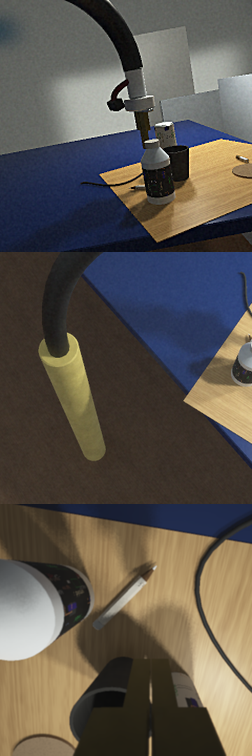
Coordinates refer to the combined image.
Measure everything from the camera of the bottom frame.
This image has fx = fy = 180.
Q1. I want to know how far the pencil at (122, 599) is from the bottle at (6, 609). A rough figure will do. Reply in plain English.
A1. Somewhere around 11 cm.

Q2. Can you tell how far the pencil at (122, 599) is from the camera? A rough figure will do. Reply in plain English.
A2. Roughly 19 cm from the viewpoint.

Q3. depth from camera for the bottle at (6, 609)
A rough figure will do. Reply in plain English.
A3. Around 10 cm.

